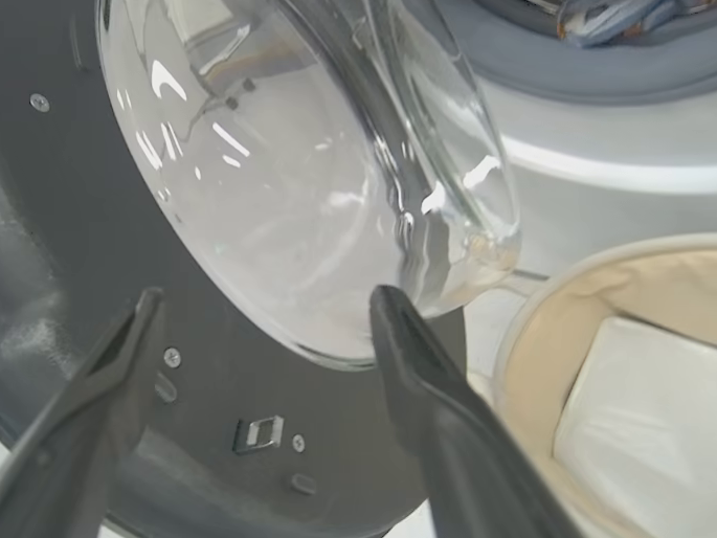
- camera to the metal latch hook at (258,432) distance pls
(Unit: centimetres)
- Approximately 22.9 cm.
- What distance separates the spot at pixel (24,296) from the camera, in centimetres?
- Approximately 16.6 cm.
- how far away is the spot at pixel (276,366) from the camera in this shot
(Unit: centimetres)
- Approximately 23.6 cm.
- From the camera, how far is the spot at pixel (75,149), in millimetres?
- Approximately 183 mm.
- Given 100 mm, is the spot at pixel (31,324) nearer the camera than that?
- No.
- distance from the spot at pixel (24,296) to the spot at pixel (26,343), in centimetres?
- Approximately 1.7 cm.
